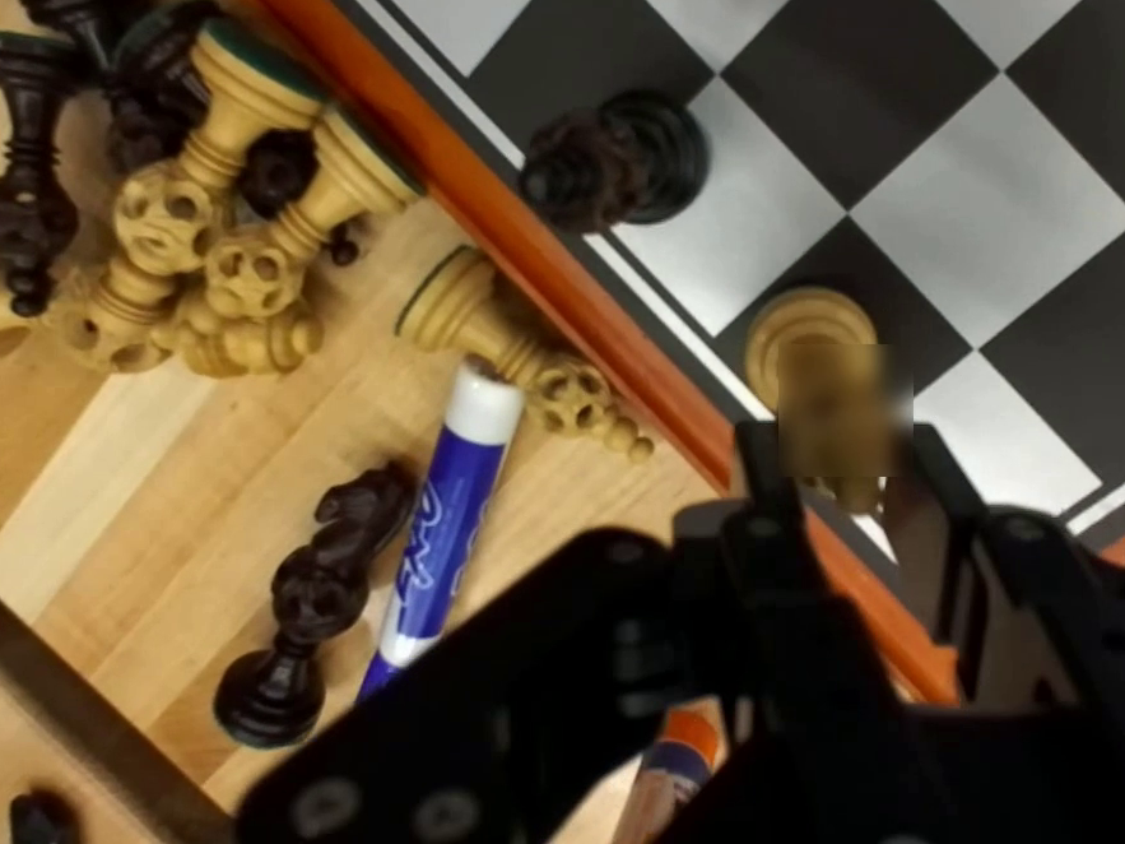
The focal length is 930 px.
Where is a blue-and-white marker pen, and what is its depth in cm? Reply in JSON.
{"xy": [451, 506], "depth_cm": 24.4}
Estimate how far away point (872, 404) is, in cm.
16.3
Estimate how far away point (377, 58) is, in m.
0.212
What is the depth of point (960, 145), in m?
0.187
